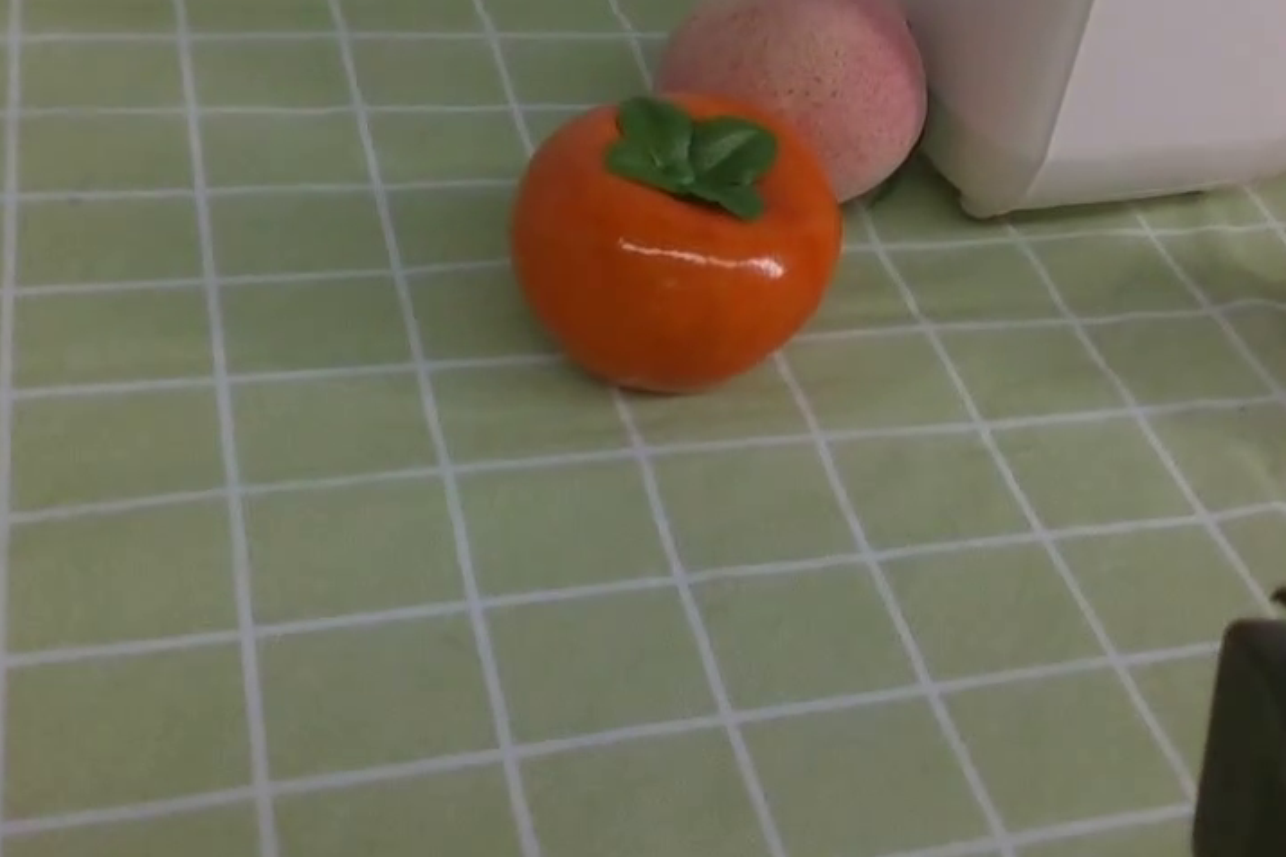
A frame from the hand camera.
> Need depth of the orange persimmon from the camera. Give it in inches. Roughly is fine. Just the number.
15
> Does the orange persimmon have a width larger than 4.9 inches?
no
